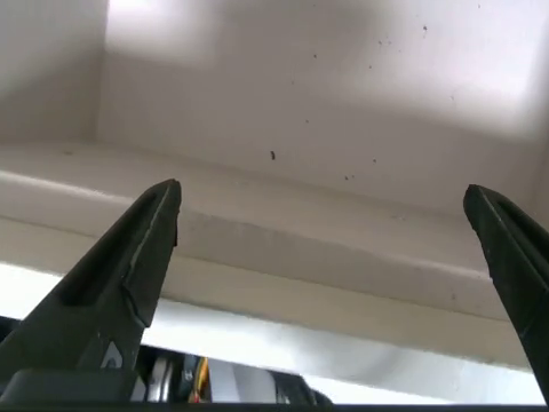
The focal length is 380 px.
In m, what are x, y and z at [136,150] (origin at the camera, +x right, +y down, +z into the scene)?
(-0.096, -0.039, 0.266)

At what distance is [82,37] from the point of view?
24.1 cm

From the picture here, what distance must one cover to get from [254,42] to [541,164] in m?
0.215

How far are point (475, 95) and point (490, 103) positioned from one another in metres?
0.012

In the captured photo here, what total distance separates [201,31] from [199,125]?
0.062 metres

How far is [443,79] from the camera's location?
24.3 cm

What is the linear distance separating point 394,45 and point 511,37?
0.077 metres

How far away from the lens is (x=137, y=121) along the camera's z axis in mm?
270

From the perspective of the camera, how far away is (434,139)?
25.2 centimetres

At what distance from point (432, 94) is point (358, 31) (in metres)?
0.065

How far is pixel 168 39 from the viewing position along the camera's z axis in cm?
25.6

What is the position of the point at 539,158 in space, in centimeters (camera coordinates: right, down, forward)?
(18.4, -3.3, 24.6)

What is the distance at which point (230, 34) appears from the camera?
25.0cm

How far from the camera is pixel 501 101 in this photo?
241mm

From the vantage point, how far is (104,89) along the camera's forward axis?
0.268 m

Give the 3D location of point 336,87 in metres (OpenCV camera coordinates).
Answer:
(0.043, -0.081, 0.251)

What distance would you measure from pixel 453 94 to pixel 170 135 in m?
0.198

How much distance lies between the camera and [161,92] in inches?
10.40
